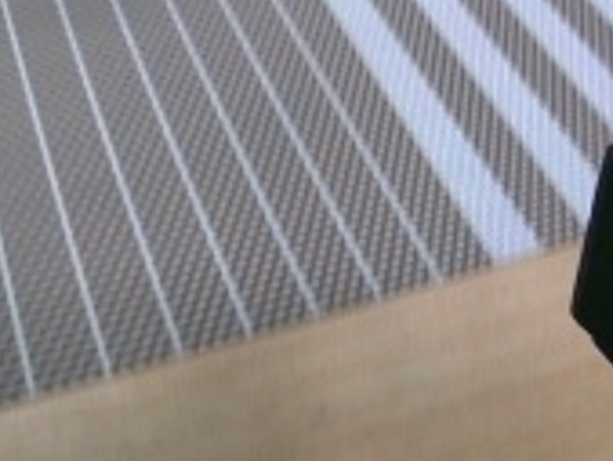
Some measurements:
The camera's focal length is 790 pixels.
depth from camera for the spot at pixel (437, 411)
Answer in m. 0.141m
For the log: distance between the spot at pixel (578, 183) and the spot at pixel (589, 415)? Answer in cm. 5.2cm
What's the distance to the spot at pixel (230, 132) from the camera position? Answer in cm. 16.6cm
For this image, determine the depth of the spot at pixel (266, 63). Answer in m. 0.179m
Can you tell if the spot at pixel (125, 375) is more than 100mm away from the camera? Yes
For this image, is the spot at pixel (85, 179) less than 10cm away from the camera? No
